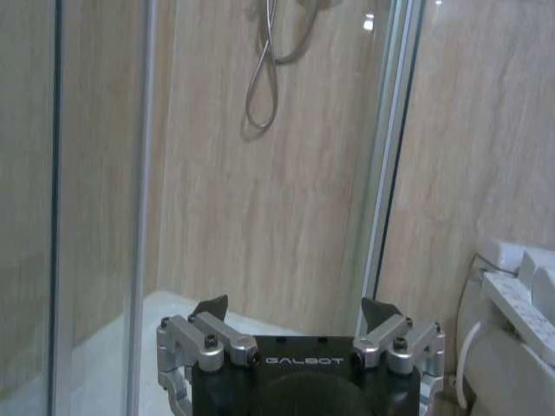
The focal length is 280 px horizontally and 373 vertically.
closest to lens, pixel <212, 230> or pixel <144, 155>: pixel <144, 155>
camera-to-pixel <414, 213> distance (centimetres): 111
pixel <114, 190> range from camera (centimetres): 97
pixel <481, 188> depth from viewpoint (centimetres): 107
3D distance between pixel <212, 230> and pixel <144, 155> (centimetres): 81
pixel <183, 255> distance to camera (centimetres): 125
